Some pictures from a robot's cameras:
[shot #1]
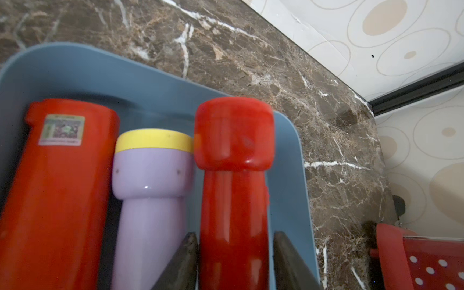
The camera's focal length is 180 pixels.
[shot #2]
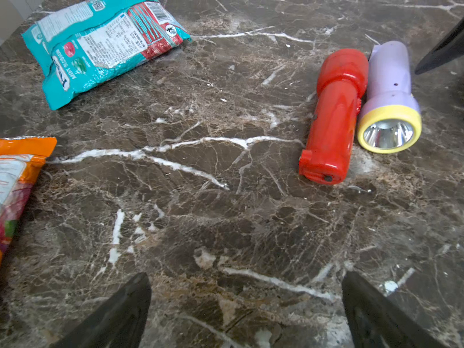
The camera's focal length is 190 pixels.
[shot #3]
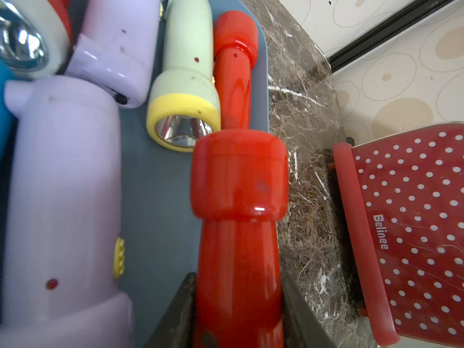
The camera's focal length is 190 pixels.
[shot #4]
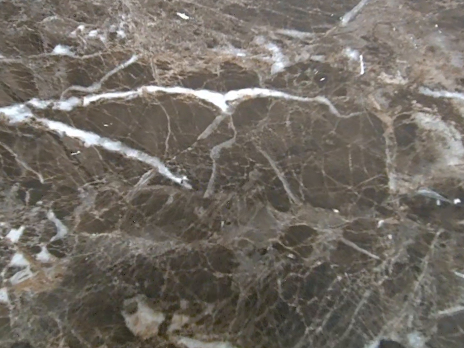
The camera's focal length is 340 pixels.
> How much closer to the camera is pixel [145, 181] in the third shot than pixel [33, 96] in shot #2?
9.6 cm
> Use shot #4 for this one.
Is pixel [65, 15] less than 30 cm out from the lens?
yes
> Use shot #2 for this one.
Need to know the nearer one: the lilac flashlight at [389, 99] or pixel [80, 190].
the lilac flashlight at [389, 99]
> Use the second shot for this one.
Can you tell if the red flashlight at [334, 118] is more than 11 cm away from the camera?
yes
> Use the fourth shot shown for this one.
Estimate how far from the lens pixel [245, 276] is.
14.5 cm
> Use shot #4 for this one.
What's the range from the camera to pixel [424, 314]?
14.9 cm
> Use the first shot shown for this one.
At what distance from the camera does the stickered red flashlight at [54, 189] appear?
7.9 cm
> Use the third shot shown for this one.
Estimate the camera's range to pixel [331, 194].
31.9 cm
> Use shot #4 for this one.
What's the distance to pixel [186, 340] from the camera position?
13.3 cm
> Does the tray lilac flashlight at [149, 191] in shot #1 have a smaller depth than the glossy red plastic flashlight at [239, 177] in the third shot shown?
no
